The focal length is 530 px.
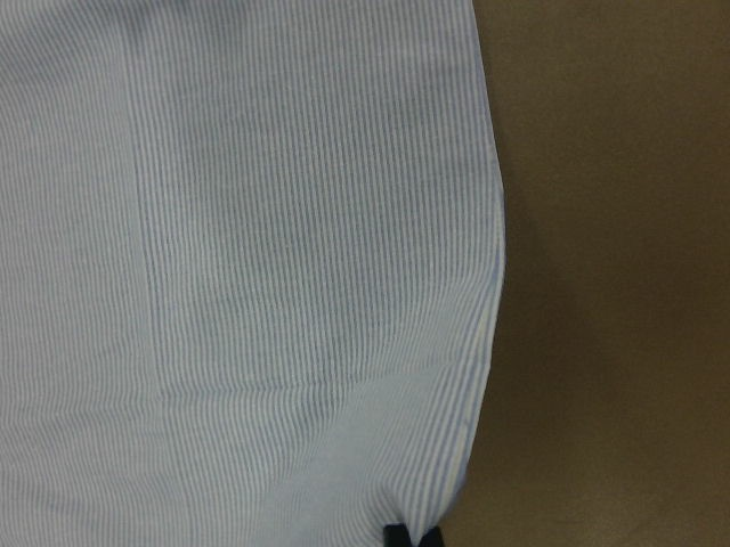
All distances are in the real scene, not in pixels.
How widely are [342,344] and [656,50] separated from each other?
165 millimetres

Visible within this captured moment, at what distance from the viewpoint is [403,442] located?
170mm

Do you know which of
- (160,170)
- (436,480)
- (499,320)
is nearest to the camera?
(436,480)

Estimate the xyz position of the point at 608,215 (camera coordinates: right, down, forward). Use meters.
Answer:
(0.092, -0.021, 0.201)

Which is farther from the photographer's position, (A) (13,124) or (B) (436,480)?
(A) (13,124)

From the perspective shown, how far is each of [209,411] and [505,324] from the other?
0.132 m

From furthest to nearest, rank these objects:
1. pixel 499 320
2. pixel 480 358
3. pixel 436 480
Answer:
pixel 499 320 > pixel 480 358 > pixel 436 480

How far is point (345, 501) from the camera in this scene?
180mm

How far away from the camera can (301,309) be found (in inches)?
8.75

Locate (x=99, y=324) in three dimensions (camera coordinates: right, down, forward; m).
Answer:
(-0.120, 0.024, 0.237)

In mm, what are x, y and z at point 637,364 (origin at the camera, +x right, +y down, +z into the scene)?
(104, 35, 202)

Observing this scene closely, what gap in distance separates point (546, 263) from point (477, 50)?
0.287ft

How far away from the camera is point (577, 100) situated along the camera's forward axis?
0.661ft

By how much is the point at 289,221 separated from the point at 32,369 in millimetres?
142

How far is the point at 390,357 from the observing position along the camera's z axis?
21.2cm

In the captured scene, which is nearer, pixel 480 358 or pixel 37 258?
pixel 480 358

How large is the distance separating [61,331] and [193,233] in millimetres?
79

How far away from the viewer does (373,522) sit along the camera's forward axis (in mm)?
157

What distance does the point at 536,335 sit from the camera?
0.682 ft

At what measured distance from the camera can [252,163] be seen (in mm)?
223

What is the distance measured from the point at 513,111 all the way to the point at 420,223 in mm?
57

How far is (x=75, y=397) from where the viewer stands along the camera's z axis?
0.788 ft

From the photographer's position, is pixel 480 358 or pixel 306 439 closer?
pixel 480 358
